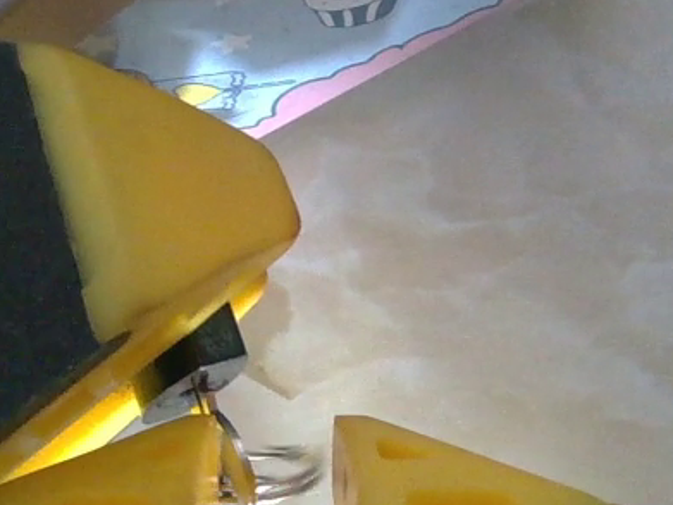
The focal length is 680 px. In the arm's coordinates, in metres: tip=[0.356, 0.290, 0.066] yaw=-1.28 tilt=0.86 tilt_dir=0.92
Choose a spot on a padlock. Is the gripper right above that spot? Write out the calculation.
Padlock: pixel (216, 343)
Going straight down, the gripper lands at: (282, 441)
Offset right in the picture ≈ -0.003 m
Offset up in the picture ≈ 0.014 m
Picture right, in the arm's axes = (cos(yaw), sin(yaw)) = (cos(-1.28), sin(-1.28)) = (0.287, -0.958)
Picture up, in the arm's axes = (-sin(yaw), cos(yaw)) = (0.958, 0.287)
Move = offset right × picture right + offset up × picture up = -0.003 × (0.287, -0.958) + 0.014 × (0.958, 0.287) = (0.013, 0.007) m
Goal = tip + move = (0.356, 0.290) + (0.013, 0.007) = (0.369, 0.297) m
Distance to move = √(0.013² + 0.007²) = 0.015 m
Lined up (within 0.02 m)? 0.015 < 0.02, so yes
